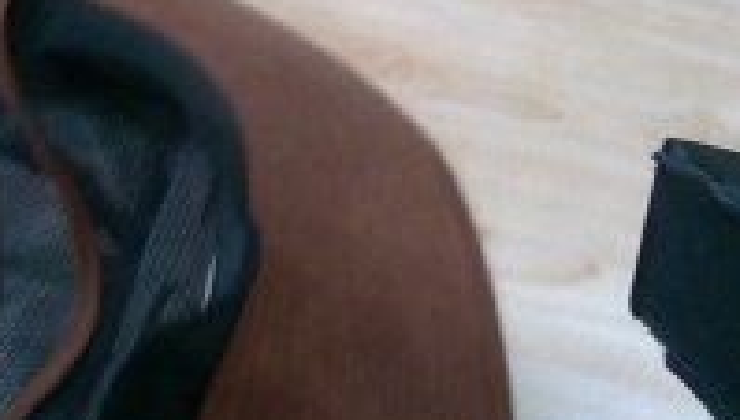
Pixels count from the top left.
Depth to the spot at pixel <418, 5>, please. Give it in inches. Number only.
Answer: 12.8
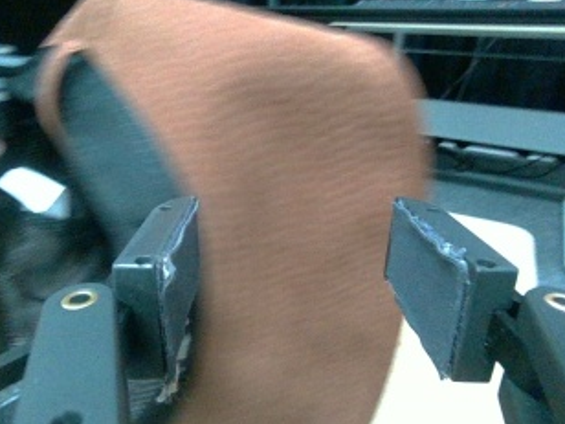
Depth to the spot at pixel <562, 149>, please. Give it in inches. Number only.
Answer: 61.7
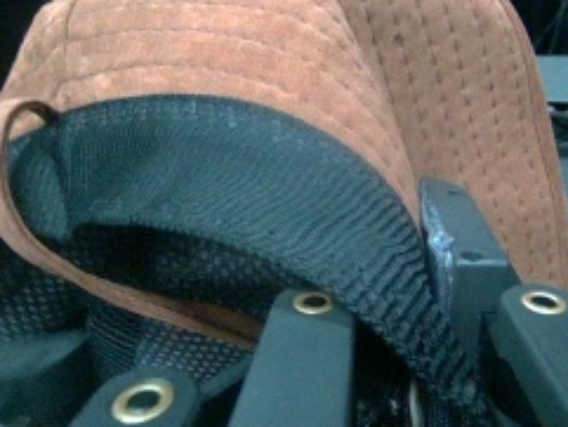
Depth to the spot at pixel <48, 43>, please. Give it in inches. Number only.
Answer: 5.7
